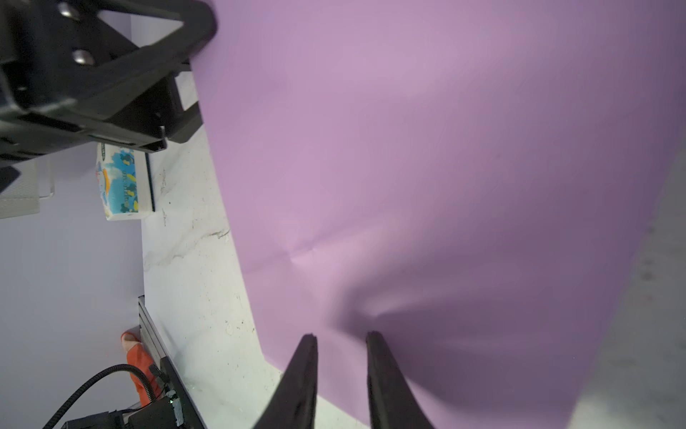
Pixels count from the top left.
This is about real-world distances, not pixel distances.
How far does the spot at (186, 218) sit from the spot at (154, 320)? Tell me briefly.
I get 12.1 inches.
How far does the spot at (251, 192) sit from the spot at (393, 115)? Tell me briefly.
I get 3.3 inches.
How far does the spot at (423, 29) sit from the spot at (516, 140)? Tell me briefly.
I get 1.6 inches.
how much further is the spot at (186, 218) than the spot at (393, 115) from the cam
Tell me briefly.
About 9.7 inches further away.
For this image, is the spot at (154, 320) less than 40 inches away from the camera?
yes
